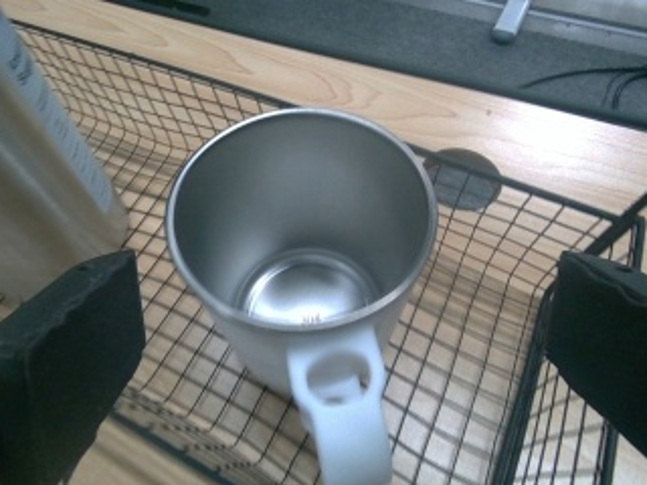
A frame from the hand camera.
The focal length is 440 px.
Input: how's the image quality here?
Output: a bit soft and grainy
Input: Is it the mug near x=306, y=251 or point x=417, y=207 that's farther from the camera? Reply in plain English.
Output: When the mug near x=306, y=251 and point x=417, y=207 are compared by camera distance, the farther is the mug near x=306, y=251.
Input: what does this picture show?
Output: a metal mug with a white handle sits in a black wire basket, with dark gripper fingers on either side of the view.
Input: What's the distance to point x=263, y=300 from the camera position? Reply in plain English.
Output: The image puts point x=263, y=300 at a depth of 8.1 inches.
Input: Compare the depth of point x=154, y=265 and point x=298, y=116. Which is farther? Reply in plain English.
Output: Of point x=154, y=265 and point x=298, y=116, the camera is farther from point x=154, y=265.
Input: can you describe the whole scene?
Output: an empty stainless steel mug with a white handle is in a black wire mesh basket on a light wood surface. part of a bottle-like container with a label shows on the left, and two dark gripper fingers come in from the sides. behind the basket there's a dark grey area with some black cables.
